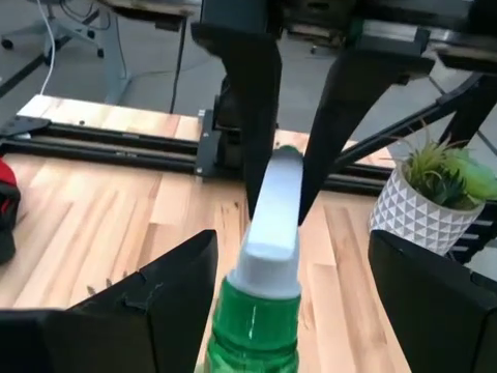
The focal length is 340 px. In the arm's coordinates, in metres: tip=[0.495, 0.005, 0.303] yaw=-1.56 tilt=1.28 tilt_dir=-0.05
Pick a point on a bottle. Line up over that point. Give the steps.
Bottle: at (253, 343)
Spot straight below the gripper: (296, 247)
Error right in the picture ≈ -0.010 m
Error up in the picture ≈ -0.023 m
Picture right, in the arm's axes = (cos(yaw), sin(yaw)) = (cos(-1.56), sin(-1.56)) = (0.011, -1.000)
Picture up, in the arm's axes = (-sin(yaw), cos(yaw)) = (1.000, 0.011)
Move = error right × picture right + error up × picture up = -0.010 × (0.011, -1.000) + (-0.023) × (1.000, 0.011) = (-0.023, 0.010) m
Goal = tip + move = (0.495, 0.005) + (-0.023, 0.010) = (0.472, 0.015) m
Length of the move = √((-0.023)² + 0.010²) = 0.025 m
Lined up to begin with (within 0.02 m)? 0.025 ≥ 0.02, so no
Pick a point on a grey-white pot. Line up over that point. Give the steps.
Grey-white pot: at (430, 224)
Spot straight below the gripper: (296, 247)
Error right in the picture ≈ 0.255 m
Error up in the picture ≈ 0.263 m
Picture right, in the arm's axes = (cos(yaw), sin(yaw)) = (cos(-1.56), sin(-1.56)) = (0.011, -1.000)
Picture up, in the arm's axes = (-sin(yaw), cos(yaw)) = (1.000, 0.011)
Move = error right × picture right + error up × picture up = 0.255 × (0.011, -1.000) + 0.263 × (1.000, 0.011) = (0.266, -0.252) m
Goal = tip + move = (0.495, 0.005) + (0.266, -0.252) = (0.761, -0.247) m
Length of the move = √(0.266² + (-0.252)²) = 0.366 m
Lined up to begin with (within 0.02 m)? 0.366 ≥ 0.02, so no
